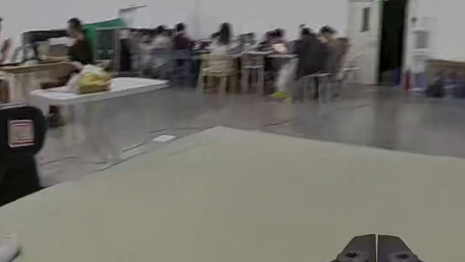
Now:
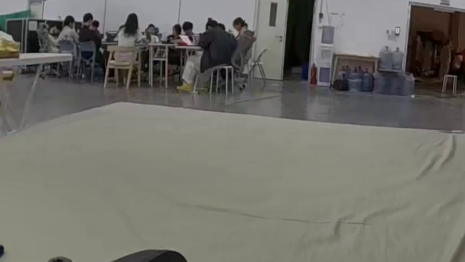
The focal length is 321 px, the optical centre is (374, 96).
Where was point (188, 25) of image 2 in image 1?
[280, 32]
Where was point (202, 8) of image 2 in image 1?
[293, 16]
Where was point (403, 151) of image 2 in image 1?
out of view
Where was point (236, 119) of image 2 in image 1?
[341, 151]
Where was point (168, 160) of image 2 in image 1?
[276, 210]
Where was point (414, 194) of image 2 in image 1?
out of view
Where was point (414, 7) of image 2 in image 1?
out of view
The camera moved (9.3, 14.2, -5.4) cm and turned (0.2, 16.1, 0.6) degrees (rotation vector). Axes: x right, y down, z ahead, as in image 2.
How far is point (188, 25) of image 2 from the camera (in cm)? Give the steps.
In image 1: (280, 32)
Lens distortion: too large to triangulate
Depth ~ 576.5 cm
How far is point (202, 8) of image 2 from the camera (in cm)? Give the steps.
In image 1: (293, 16)
Lens distortion: too large to triangulate
Depth ~ 672.1 cm
